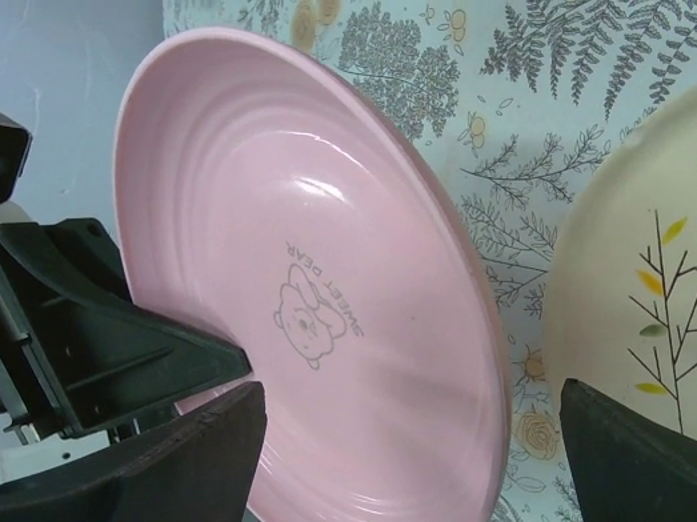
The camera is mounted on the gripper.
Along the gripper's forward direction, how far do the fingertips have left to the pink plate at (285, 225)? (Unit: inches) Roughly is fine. Around 3 inches.
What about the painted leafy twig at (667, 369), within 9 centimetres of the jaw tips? No.
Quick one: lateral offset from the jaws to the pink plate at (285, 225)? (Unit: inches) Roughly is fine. Left: 2 inches.
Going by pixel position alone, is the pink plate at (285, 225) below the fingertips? No.
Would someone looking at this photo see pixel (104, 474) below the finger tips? Yes.
